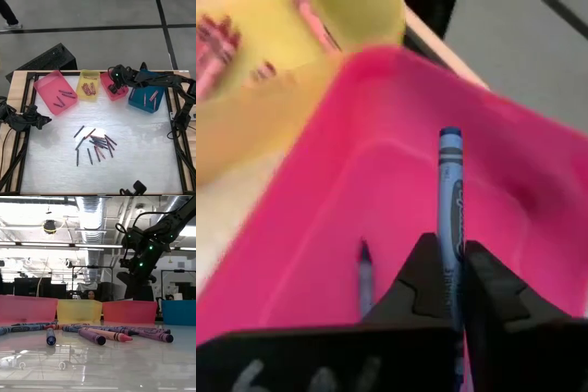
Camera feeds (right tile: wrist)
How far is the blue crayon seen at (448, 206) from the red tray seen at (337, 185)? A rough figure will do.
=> 11 cm
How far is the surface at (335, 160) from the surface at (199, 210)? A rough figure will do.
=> 7 cm
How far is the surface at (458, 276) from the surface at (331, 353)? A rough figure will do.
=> 6 cm
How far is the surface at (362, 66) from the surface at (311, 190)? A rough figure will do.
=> 7 cm
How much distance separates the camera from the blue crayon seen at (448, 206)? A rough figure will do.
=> 10 cm
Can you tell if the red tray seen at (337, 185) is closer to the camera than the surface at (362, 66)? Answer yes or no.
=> no
